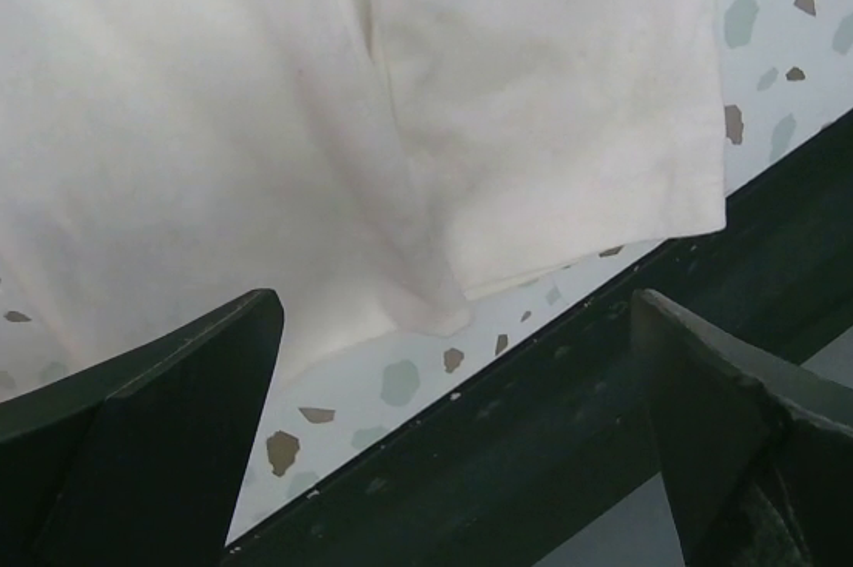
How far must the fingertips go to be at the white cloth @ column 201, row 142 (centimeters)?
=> My estimate: 9.1cm.
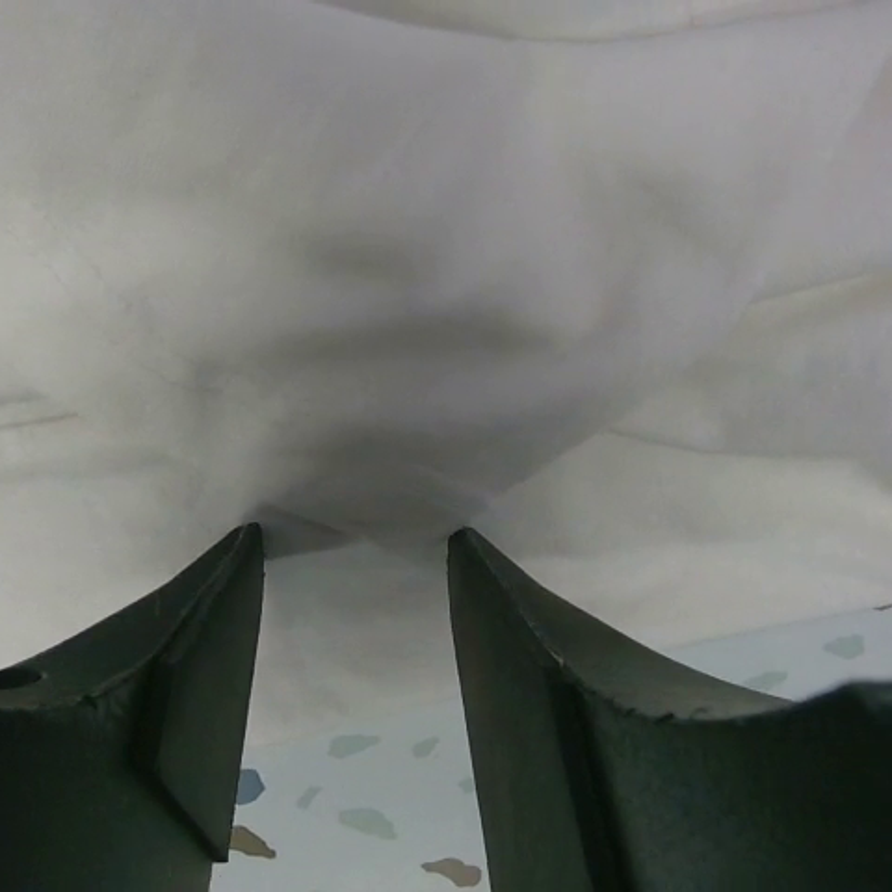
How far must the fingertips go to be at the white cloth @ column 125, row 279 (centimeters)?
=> My estimate: 6.7cm.
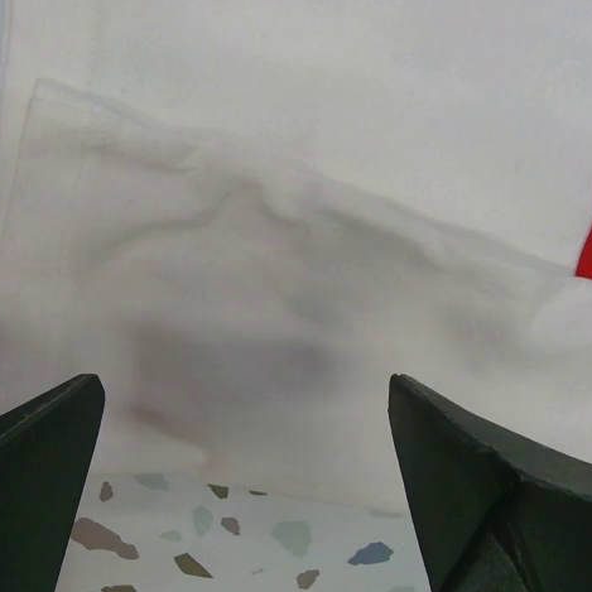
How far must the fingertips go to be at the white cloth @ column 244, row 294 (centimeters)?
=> My estimate: 4.4cm.
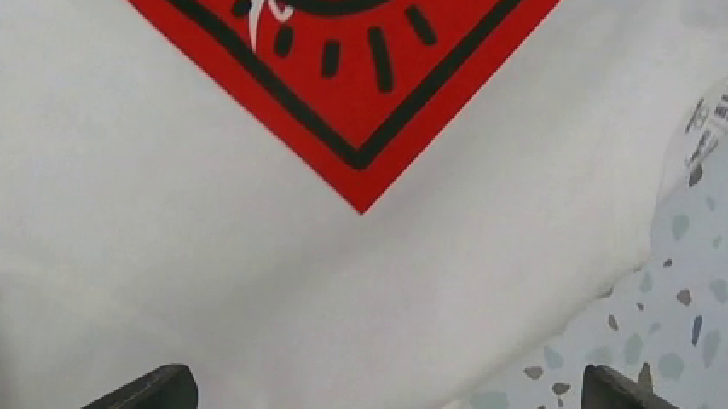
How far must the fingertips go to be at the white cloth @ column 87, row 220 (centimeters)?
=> My estimate: 13.7cm.
